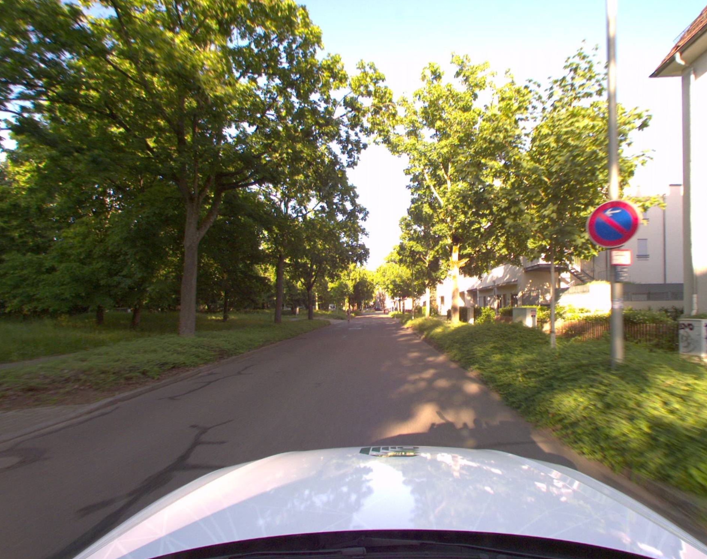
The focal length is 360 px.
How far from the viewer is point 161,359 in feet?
29.5

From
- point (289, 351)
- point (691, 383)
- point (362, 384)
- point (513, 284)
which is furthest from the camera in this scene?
point (513, 284)

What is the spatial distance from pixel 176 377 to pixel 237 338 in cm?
485

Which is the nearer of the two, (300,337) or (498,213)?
(498,213)

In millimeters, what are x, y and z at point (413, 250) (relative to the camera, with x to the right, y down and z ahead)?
(4852, -2241, 28776)

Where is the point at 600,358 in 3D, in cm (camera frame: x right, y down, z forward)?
(340, 107, 465)

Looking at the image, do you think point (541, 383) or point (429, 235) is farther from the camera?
point (429, 235)

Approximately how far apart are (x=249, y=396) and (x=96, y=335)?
1214 cm

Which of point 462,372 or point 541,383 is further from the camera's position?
point 462,372

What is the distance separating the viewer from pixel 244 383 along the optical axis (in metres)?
7.78

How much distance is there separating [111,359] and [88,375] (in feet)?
3.07

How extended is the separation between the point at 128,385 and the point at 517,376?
294 inches

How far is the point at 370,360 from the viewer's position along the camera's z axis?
10.2 meters

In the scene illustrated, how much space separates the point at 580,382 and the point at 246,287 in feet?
98.8

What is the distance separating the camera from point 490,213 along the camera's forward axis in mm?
8444

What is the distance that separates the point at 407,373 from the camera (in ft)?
26.8

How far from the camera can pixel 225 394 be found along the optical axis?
667 cm

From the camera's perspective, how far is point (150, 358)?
8933 mm

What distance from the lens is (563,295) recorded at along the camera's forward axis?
70.7ft

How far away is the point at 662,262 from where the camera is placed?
27270 mm

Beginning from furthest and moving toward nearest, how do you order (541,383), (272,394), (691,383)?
(272,394) → (541,383) → (691,383)

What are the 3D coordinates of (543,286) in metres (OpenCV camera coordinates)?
(15.27, 0.56, 27.94)

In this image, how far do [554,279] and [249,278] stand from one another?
93.9 feet
